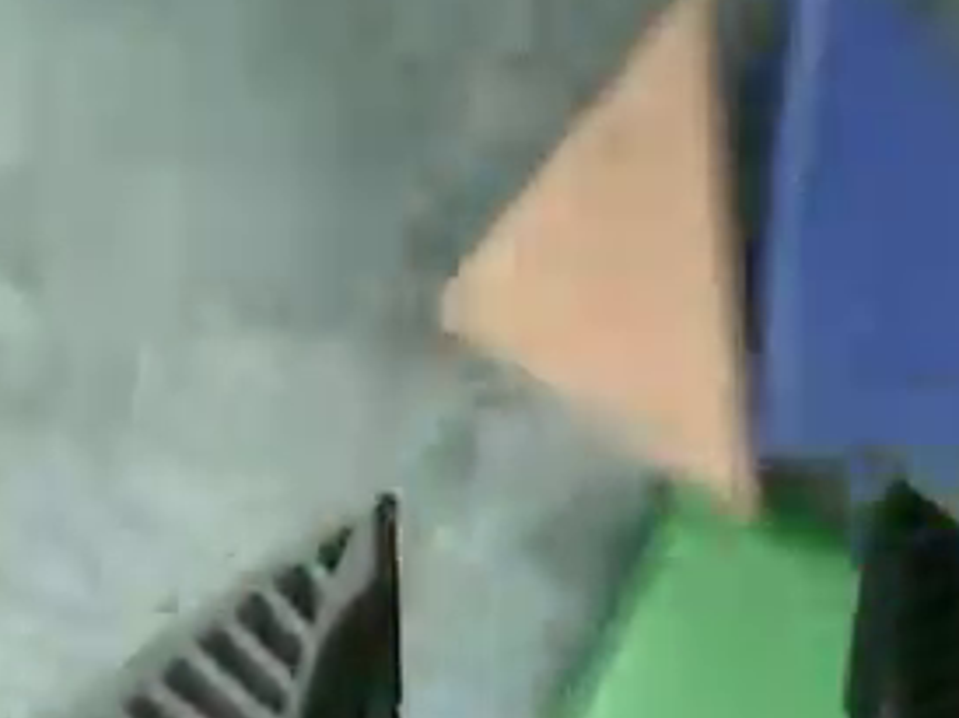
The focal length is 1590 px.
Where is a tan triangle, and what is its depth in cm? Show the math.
Location: (621, 250)
Edges: (455, 270), (734, 246)
Size in the image = sqrt((734 - 455)^2 + (270 - 246)^2) = 280 px
True size: about 2.3 cm
Distance = focal length * true size / size in the image = 1590 * 2.3 / 280 = 13.1 cm
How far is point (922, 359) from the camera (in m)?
0.131
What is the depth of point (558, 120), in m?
0.139
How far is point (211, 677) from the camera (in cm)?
10.3
